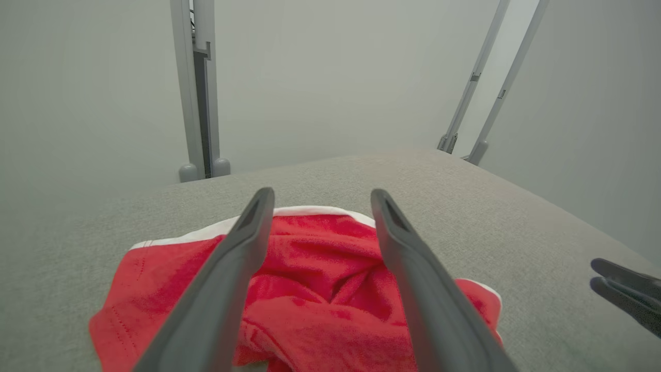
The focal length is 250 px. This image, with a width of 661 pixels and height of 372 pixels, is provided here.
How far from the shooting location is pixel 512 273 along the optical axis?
0.849 feet

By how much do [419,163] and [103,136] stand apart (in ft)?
1.936

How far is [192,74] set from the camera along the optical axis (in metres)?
0.501

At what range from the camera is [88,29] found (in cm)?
37.9

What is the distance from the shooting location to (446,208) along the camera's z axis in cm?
33.6

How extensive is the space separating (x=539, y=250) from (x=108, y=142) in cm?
72.2

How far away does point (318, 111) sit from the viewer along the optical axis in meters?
0.713

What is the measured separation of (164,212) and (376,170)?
29.0cm

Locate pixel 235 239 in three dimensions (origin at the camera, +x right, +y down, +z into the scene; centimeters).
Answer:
(-2.9, 1.9, 7.7)

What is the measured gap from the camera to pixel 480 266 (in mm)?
258

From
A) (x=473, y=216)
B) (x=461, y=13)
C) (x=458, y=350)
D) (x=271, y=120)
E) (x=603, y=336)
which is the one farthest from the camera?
(x=461, y=13)

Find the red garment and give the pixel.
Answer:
(319, 289)

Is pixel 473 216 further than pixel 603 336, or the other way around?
pixel 473 216

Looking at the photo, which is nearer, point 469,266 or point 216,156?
point 469,266

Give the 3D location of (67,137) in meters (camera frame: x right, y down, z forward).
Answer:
(-0.471, -0.074, 0.431)

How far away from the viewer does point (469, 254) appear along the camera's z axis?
0.881ft

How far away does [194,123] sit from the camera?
0.549 m

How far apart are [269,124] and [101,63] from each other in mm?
341
